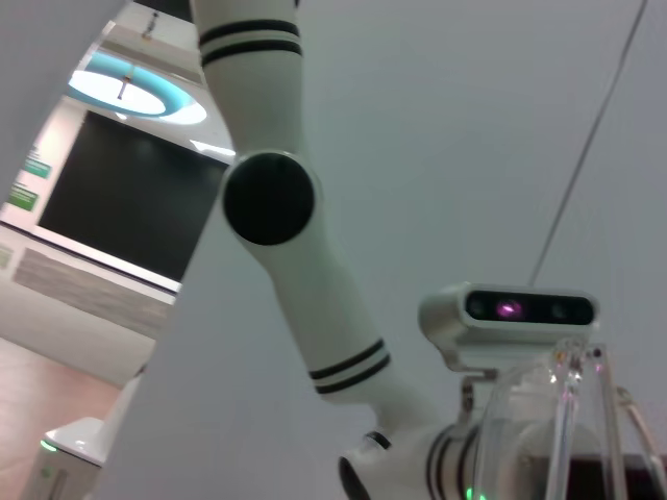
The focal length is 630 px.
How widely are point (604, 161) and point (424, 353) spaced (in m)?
0.311

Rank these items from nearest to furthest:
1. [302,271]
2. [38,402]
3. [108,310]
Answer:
[302,271]
[38,402]
[108,310]

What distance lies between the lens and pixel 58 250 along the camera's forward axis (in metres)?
5.397

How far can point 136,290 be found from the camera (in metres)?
5.261

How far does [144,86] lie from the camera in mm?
4722

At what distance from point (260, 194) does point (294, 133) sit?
0.187 ft

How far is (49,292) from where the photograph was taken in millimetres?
5203

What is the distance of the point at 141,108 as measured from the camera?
5.081 meters

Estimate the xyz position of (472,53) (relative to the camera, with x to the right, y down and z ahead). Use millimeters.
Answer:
(161, -243, 774)

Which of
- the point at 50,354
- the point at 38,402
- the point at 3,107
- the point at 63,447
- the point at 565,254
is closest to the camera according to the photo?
the point at 3,107

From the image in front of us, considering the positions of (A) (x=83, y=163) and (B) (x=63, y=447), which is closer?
(B) (x=63, y=447)

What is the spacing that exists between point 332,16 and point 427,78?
0.468 ft

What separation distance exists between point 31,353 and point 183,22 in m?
2.299

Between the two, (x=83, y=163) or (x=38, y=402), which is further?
(x=83, y=163)

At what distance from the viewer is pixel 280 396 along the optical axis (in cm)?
75.7

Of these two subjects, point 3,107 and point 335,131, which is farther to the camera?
point 335,131

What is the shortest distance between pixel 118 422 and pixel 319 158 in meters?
1.667

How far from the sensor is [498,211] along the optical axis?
75.6 cm

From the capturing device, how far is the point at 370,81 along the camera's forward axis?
78.0 centimetres

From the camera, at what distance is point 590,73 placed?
76.2cm

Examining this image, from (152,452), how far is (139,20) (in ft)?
12.771

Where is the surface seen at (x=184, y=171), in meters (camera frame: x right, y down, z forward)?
(-1.302, -0.683, 5.307)

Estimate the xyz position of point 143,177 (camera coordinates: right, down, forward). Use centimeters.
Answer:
(-166.1, -63.4, 534.8)
